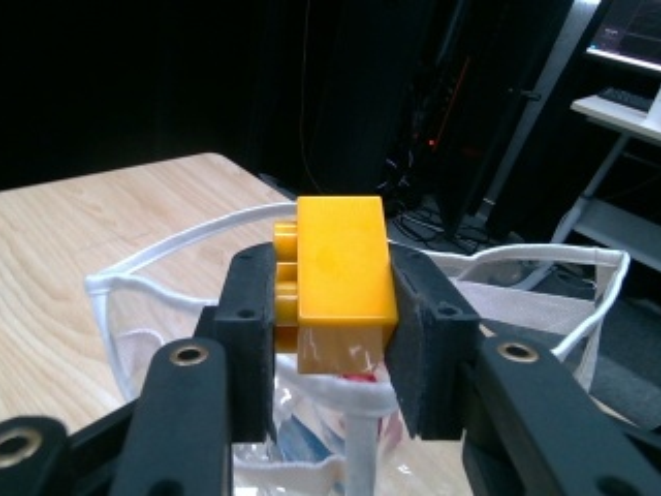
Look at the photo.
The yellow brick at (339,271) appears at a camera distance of 0.096 m.
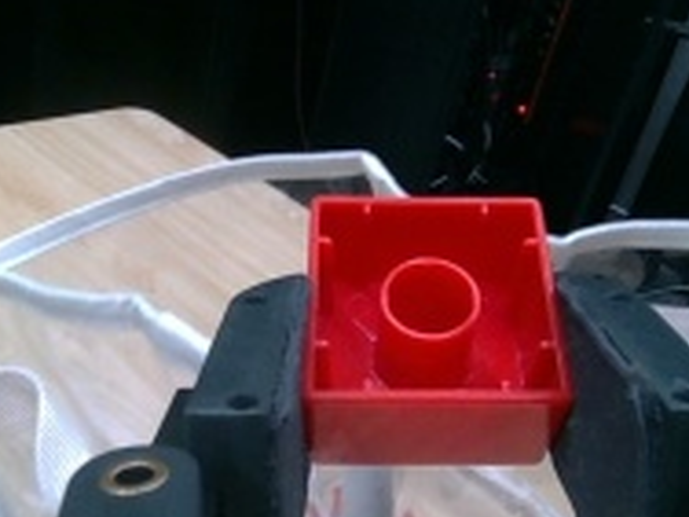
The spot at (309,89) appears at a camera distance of 1.756 m.
